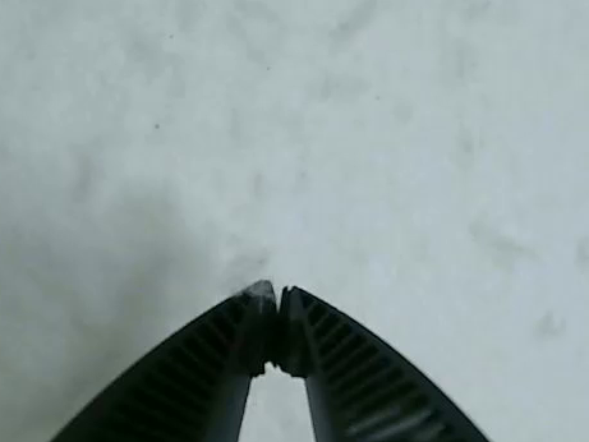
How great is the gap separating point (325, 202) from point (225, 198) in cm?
3.2

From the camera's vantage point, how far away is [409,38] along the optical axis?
0.649ft

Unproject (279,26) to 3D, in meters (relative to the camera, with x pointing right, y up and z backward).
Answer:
(-0.005, 0.061, -0.182)

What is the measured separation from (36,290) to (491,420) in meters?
0.146

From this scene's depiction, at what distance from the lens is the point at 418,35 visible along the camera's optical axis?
0.653ft

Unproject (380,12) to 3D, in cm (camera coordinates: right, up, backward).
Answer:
(2.9, 7.0, -19.5)

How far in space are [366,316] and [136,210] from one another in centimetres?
7.6

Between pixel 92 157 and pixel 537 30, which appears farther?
pixel 537 30

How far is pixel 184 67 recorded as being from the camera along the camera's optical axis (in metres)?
0.170

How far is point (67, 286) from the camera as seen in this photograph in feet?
0.496

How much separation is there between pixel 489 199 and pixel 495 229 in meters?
0.010

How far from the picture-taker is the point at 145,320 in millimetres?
158

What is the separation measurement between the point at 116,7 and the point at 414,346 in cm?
13.6

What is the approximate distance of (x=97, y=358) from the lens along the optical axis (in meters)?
0.152

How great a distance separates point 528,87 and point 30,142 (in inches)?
6.65

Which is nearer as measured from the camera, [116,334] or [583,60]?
[116,334]

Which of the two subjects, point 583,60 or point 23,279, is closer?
point 23,279

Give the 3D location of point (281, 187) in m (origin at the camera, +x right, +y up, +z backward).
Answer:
(-0.004, 0.010, -0.176)

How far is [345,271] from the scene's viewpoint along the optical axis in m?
0.180

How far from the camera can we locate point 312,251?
0.580 ft

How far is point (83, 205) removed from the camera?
0.155 m
